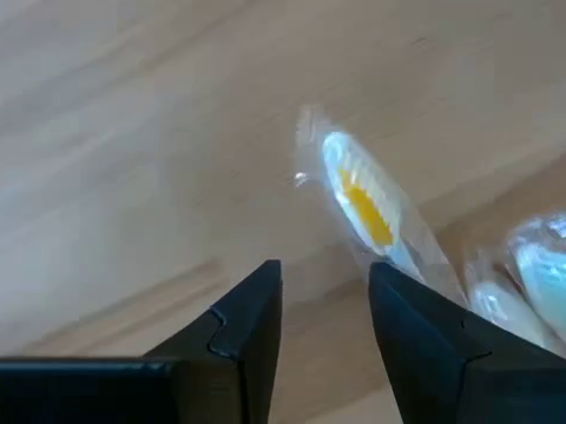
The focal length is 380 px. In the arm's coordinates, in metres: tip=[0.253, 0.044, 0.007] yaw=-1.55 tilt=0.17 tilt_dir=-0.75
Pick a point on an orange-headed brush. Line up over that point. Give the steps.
Orange-headed brush: pixel (363, 206)
Going straight down, the gripper lands at: (321, 277)
Offset right in the image ≈ 0.010 m
Offset up in the image ≈ 0.022 m
Image right, in the arm's axes = (cos(yaw), sin(yaw)) = (cos(-1.55), sin(-1.55)) = (0.021, -1.000)
Image up, in the arm's axes = (-sin(yaw), cos(yaw)) = (1.000, 0.021)
Move = offset right * image right + offset up * image up = 0.010 * (0.021, -1.000) + 0.022 * (1.000, 0.021) = (0.022, -0.010) m
New position = tip + move = (0.253, 0.044) + (0.022, -0.010) = (0.275, 0.034) m
Length of the move = sqrt(0.022^2 + (-0.010)^2) = 0.024 m
Lined up already (within 0.02 m)? 0.024 >= 0.02, so no
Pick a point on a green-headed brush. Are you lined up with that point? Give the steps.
Green-headed brush: pixel (564, 277)
Going straight down, the gripper lands at: (321, 277)
Offset right in the image ≈ 0.072 m
Offset up in the image ≈ -0.001 m
Image right, in the arm's axes = (cos(yaw), sin(yaw)) = (cos(-1.55), sin(-1.55)) = (0.021, -1.000)
Image up, in the arm's axes = (-sin(yaw), cos(yaw)) = (1.000, 0.021)
Move = offset right * image right + offset up * image up = 0.072 * (0.021, -1.000) + (-0.001) * (1.000, 0.021) = (0.001, -0.072) m
New position = tip + move = (0.253, 0.044) + (0.001, -0.072) = (0.254, -0.028) m
Length of the move = sqrt(0.001^2 + (-0.072)^2) = 0.072 m
Lined up (within 0.02 m)? 0.072 >= 0.02, so no
